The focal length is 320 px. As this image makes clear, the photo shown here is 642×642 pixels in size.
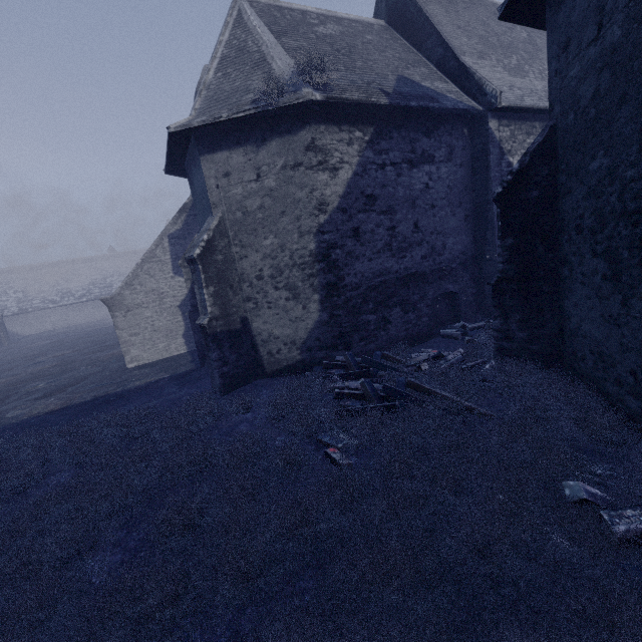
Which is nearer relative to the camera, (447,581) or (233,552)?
(447,581)

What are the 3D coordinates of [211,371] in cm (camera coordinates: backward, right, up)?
(-948, -324, -150)

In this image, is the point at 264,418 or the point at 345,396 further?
the point at 264,418

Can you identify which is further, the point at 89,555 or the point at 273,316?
the point at 273,316

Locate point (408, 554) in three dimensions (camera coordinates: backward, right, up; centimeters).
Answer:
(-341, 93, -248)

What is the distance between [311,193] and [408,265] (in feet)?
12.4

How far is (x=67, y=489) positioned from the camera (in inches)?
214

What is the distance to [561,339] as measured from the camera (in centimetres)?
661

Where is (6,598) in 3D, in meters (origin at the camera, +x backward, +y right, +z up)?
(-3.57, -3.50, -3.08)

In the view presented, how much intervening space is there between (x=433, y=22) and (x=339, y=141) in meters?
6.89

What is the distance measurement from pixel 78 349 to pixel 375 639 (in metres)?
26.1

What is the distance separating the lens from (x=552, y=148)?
5930 mm

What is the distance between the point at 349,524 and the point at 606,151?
20.2 feet

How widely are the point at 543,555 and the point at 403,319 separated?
7.50 meters

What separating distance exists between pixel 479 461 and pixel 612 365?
108 inches

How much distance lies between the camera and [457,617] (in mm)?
2758

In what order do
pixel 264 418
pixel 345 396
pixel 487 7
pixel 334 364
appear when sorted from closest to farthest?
1. pixel 345 396
2. pixel 264 418
3. pixel 334 364
4. pixel 487 7

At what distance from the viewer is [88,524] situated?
4699mm

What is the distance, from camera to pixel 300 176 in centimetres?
846

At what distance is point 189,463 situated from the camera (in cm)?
589

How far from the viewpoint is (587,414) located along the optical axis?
5336 millimetres

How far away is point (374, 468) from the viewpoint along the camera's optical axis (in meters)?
4.80

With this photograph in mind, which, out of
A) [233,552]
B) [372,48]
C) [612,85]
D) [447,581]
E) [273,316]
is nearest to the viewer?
[447,581]
